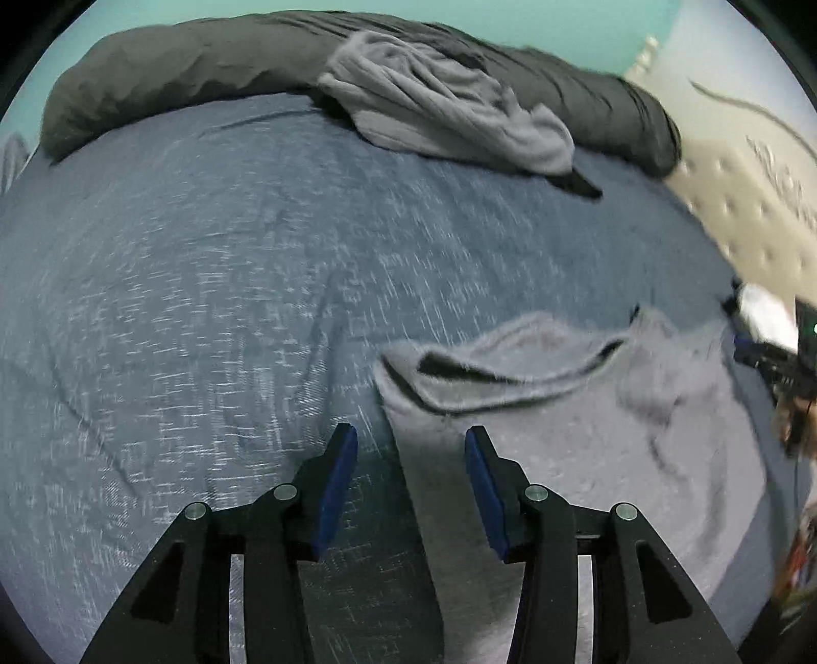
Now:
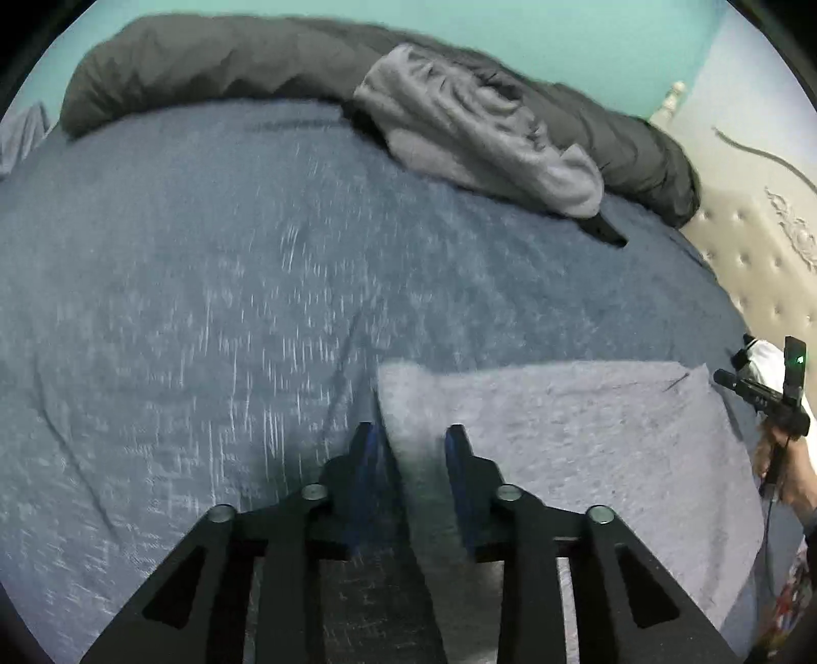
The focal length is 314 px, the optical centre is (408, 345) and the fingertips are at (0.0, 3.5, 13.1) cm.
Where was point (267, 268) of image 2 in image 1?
[251, 249]
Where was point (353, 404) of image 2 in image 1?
[329, 351]
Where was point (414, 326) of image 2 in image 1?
[383, 282]
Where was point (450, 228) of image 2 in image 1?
[417, 195]
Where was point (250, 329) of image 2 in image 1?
[240, 301]
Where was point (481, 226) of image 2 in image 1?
[448, 191]
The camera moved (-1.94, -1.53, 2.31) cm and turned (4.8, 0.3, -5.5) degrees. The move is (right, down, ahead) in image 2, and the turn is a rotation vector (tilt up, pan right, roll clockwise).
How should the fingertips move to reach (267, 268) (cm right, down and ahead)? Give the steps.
Match in image 1: (251, 249)
Lens distortion: too large to triangulate
Estimated depth ≈ 18.7 cm
Right of the camera ≈ -9.2 cm
Down from the camera ≈ -5.1 cm
Offset = (right, down, depth) - fingertips = (-9.2, -5.1, 18.7) - (0.0, 3.5, 13.1) = (-9.2, -8.6, 5.6) cm
Between the fingers? no
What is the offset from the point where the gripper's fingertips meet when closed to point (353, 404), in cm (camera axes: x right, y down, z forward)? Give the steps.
Match in image 1: (329, 351)
Lens distortion: small
Without the rotation = (329, 351) rotated by (-4.8, -0.3, 5.5) degrees = (325, 370)
Parallax in y = 370 - 404 = -34 px
Pixels from centre = 370 - 345 = 25 px
Depth = (focal length · move down - pixels from centre · move ahead) / parallax = (314 · (-1.53) - 25 · 2.31) / (-34) = (-480.42 - 57.75) / (-34) = -538.17 / (-34) = 15.8 cm
Right of the camera = (x - centre x) · depth / focal length = (353 - 408) · 15.8 / 314 = -2.8 cm
Down from the camera = (y - centre y) · depth / focal length = (404 - 345) · 15.8 / 314 = 3.0 cm
Offset = (right, down, depth) - fingertips = (-2.8, 3.0, 15.8) - (0.0, 3.5, 13.1) = (-2.8, -0.5, 2.7) cm
Between the fingers? no
